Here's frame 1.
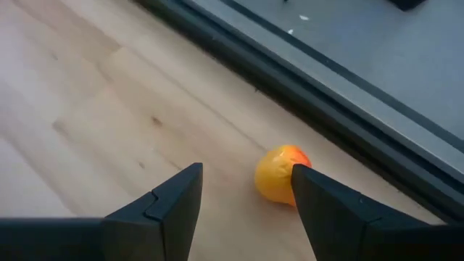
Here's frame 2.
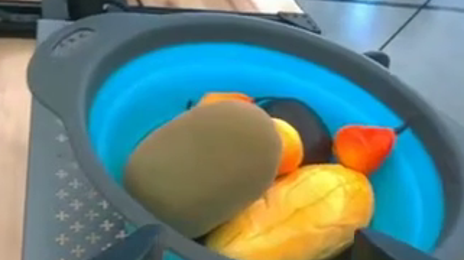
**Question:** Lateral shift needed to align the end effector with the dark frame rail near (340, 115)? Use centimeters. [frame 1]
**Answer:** 5.7 centimeters right

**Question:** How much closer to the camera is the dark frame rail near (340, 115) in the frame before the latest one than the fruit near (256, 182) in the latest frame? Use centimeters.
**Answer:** 5.2 centimeters

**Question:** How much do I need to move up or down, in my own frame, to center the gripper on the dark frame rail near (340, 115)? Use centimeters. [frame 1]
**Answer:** 1.5 centimeters up

